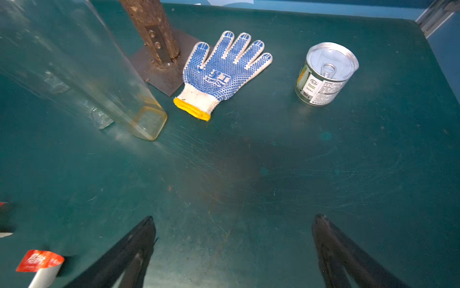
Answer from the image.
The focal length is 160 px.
Measured from the fingertips, the label at column 320, row 91 is 24.9 centimeters away.
